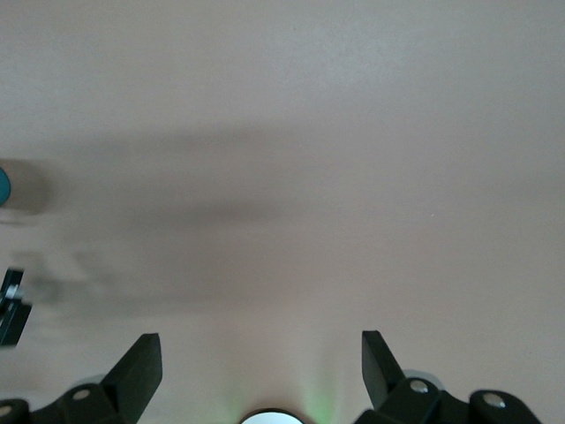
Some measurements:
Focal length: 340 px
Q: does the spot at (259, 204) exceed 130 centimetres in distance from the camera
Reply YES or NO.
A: NO
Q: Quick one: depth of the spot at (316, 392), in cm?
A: 64.8 centimetres
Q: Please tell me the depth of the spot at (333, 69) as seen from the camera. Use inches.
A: 17.9 inches
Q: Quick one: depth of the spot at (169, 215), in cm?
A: 52.5 centimetres
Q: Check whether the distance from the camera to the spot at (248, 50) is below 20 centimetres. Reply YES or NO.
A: NO
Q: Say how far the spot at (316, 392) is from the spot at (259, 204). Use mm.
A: 390 millimetres
